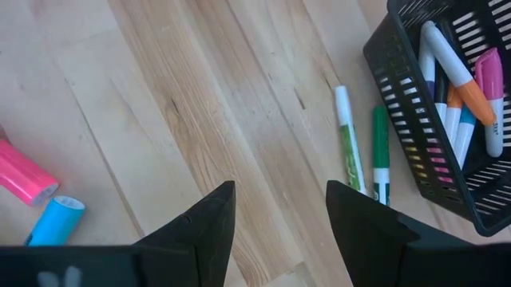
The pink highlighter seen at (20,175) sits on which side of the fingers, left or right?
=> That's left.
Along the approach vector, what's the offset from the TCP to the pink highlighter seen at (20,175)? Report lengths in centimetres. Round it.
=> Roughly 3 centimetres ahead of the tips.
